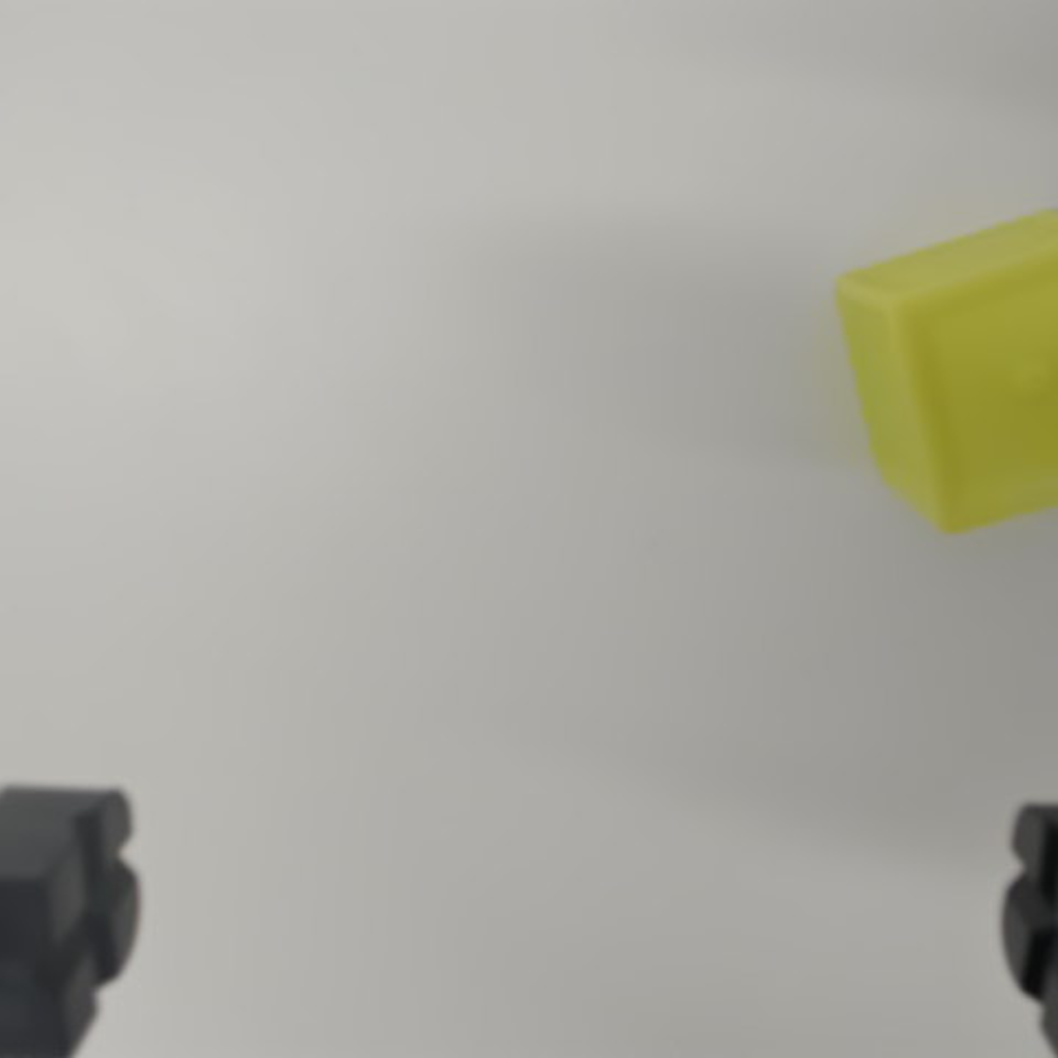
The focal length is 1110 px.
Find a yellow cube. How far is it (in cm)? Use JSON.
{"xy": [1008, 347], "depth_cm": 23.8}
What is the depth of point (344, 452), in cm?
29.6
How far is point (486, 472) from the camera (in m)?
0.30
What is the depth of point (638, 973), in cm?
33.7
